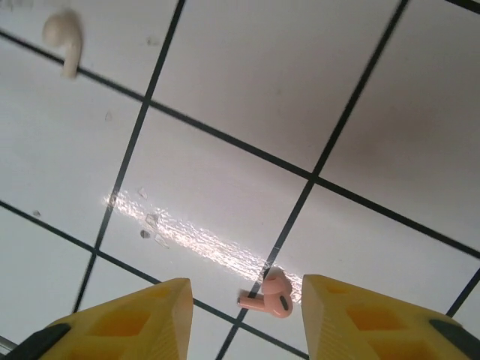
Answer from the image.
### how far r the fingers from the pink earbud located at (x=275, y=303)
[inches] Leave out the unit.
3.2

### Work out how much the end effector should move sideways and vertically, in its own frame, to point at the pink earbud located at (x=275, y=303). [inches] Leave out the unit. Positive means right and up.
[0.7, -2.4]

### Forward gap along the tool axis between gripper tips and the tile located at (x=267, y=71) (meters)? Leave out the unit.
0.092

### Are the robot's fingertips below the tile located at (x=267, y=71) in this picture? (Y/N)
Y

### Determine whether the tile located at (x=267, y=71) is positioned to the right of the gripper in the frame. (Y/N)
Y

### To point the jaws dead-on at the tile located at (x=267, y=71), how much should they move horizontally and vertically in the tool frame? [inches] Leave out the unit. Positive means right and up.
[0.5, 2.2]

